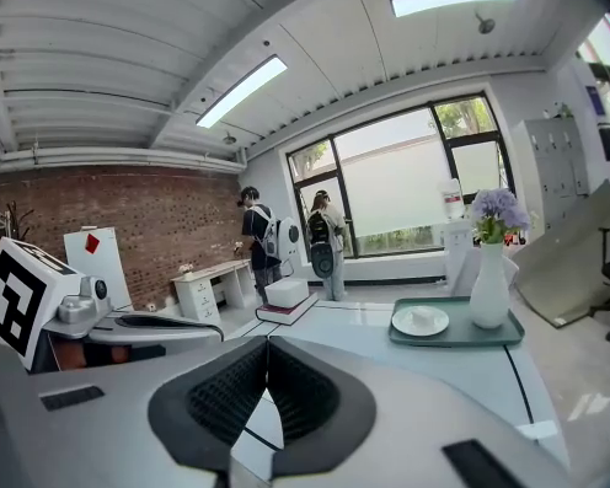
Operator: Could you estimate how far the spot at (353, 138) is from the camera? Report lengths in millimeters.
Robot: 2964 mm from the camera.
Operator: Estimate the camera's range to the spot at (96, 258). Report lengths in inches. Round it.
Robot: 44 in from the camera.
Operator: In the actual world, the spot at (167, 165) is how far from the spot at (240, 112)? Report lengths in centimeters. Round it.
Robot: About 139 cm apart.
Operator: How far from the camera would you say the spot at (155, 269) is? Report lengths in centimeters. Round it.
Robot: Maybe 213 cm.
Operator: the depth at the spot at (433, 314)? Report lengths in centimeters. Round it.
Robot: It's roughly 46 cm from the lens.
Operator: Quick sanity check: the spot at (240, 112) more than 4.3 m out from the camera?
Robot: No.
